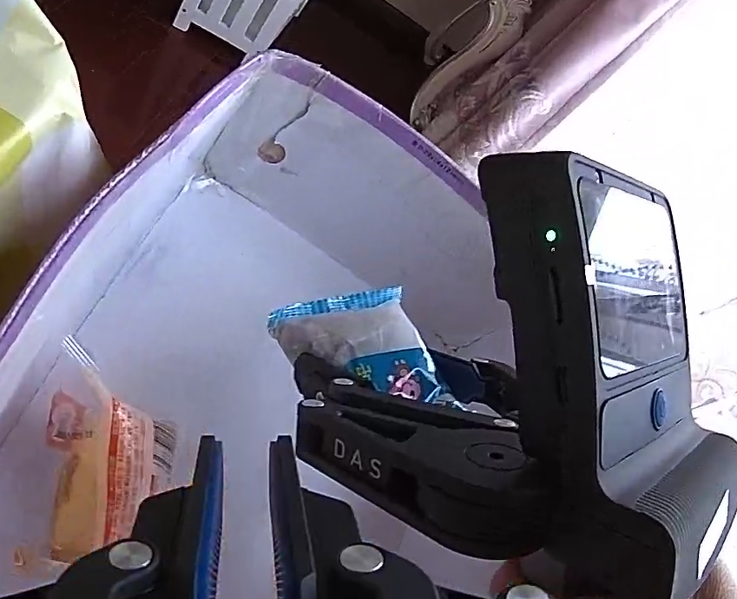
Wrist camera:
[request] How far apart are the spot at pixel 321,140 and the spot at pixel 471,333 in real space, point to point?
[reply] 18.1 cm
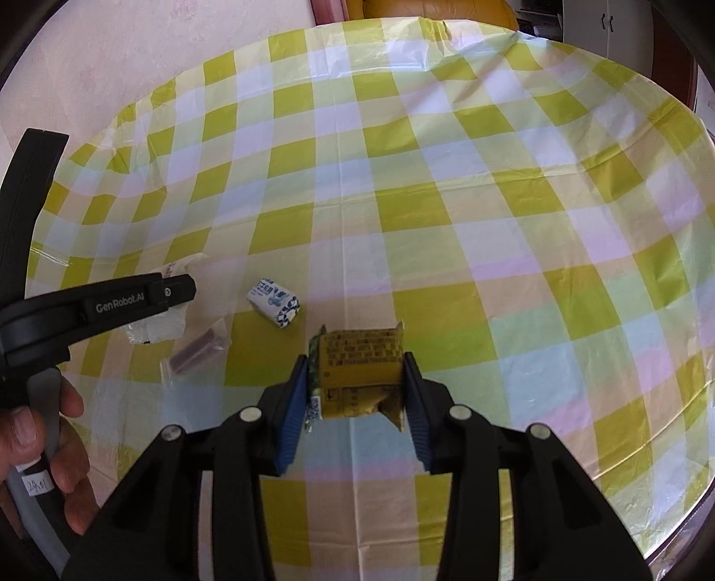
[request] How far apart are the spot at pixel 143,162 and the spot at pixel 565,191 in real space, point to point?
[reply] 56.9 cm
